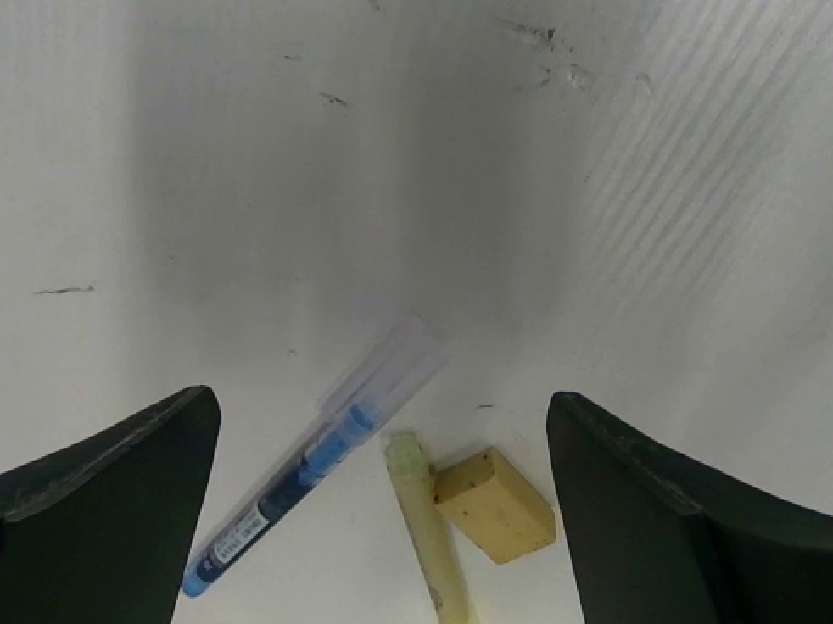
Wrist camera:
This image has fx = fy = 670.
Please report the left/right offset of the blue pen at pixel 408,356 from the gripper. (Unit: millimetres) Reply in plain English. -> In the left-right direction, the blue pen at pixel 408,356 is displaced from the claw by 6 mm to the right.
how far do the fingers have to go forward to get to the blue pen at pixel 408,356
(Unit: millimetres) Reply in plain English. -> The fingertips would come level with the blue pen at pixel 408,356 after a forward move of 23 mm.
